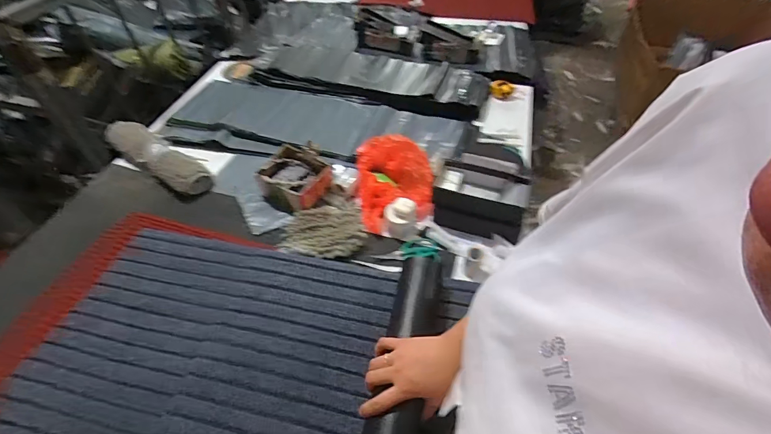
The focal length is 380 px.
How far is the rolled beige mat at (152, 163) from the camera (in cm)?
107.1
